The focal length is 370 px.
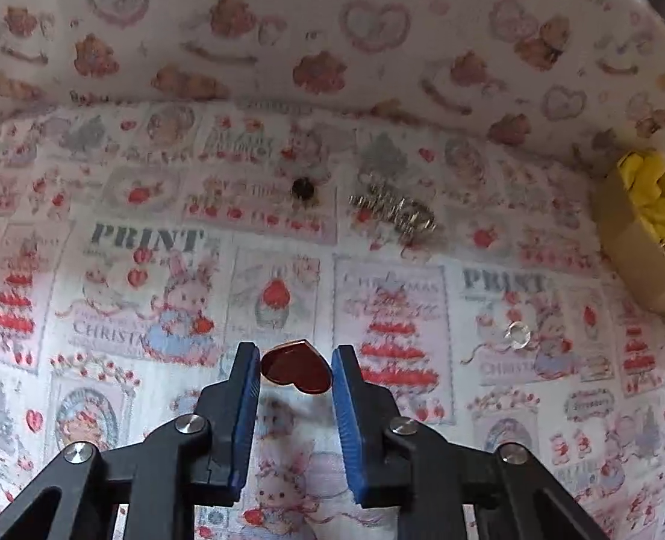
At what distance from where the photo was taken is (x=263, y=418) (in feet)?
0.41

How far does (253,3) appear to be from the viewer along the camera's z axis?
14.0 cm

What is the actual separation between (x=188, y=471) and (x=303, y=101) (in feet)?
0.65

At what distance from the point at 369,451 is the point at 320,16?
0.593ft

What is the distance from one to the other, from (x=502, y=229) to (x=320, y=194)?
0.340 feet

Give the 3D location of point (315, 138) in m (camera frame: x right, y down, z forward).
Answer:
(-0.008, -0.071, 0.192)

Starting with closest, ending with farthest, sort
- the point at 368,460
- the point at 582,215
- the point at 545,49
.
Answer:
the point at 368,460
the point at 545,49
the point at 582,215

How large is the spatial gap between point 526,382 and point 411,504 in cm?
12.3

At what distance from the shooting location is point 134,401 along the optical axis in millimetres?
117

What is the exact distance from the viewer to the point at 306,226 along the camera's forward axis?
166mm

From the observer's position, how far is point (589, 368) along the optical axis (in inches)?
6.33

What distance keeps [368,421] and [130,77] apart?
21.3cm

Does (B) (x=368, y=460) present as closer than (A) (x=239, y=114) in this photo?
Yes

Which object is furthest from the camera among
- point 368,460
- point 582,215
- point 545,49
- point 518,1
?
point 582,215

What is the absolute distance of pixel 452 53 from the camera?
0.17m

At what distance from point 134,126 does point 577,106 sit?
277 millimetres

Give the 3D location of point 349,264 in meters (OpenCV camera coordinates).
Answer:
(0.007, -0.002, 0.163)

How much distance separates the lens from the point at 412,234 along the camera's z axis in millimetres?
177

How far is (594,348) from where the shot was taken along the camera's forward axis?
0.17 metres

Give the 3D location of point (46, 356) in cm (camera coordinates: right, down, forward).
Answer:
(-11.7, 3.8, 11.6)

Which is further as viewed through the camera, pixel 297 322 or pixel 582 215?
pixel 582 215

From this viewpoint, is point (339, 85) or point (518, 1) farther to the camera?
point (339, 85)

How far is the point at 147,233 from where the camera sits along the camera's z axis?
147 millimetres
